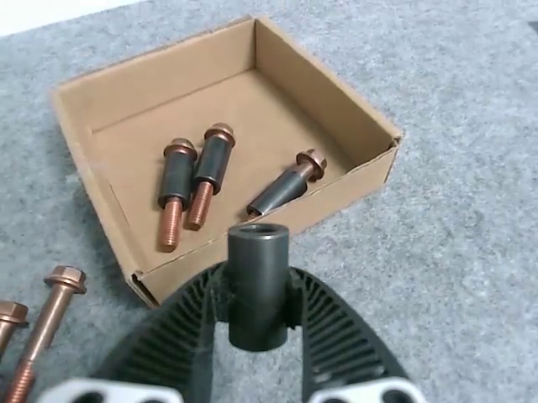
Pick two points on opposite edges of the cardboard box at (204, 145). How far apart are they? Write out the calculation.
Actual size ~ 15.3 cm
Edge pixels: (92, 203), (336, 77)
Size in pixels = sqrt((336 - 92)**2 + (203 - 77)**2) = 275 px
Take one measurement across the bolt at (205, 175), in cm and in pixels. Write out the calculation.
Actual size ~ 1.6 cm
Edge pixels: (195, 173), (223, 180)
Size in pixels = sqrt((223 - 195)**2 + (180 - 173)**2) = 29 px
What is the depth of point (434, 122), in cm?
26.4
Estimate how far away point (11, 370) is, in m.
0.17
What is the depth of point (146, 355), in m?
0.08
